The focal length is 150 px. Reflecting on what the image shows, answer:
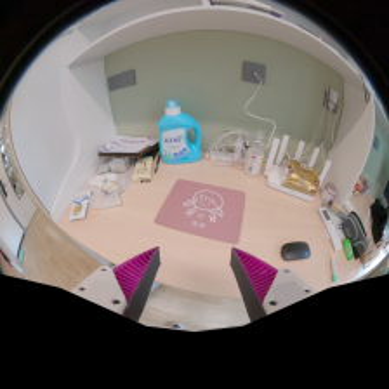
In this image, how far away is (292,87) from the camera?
15.08 inches

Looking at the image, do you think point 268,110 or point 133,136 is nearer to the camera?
point 268,110

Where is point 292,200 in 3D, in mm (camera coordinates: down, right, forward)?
(25, 376, 497)

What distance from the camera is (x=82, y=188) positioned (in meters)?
0.562

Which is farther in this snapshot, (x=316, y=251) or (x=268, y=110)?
(x=268, y=110)

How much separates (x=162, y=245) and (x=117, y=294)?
34.7 cm

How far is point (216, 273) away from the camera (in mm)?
344

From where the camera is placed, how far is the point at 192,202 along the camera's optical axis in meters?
0.510

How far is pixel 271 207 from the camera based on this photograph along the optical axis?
48.1cm

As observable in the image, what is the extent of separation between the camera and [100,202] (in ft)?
1.654

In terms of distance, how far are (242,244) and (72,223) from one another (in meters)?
0.625

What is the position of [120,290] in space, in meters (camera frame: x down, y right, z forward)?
(0.061, -0.047, 0.073)

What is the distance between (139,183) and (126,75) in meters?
0.537

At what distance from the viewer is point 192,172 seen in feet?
2.026

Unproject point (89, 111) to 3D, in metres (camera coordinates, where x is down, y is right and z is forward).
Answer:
(-0.390, -0.501, 0.505)

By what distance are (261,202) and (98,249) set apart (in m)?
0.570

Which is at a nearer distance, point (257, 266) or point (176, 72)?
point (257, 266)

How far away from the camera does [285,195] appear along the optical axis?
516 millimetres

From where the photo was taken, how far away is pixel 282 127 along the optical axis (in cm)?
52.7

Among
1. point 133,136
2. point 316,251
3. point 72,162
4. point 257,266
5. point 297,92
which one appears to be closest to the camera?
point 257,266

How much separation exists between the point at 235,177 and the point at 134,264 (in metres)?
0.536

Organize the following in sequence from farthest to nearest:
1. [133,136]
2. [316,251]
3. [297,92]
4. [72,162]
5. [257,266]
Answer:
[133,136] > [72,162] > [297,92] > [316,251] > [257,266]

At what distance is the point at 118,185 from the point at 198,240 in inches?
14.48
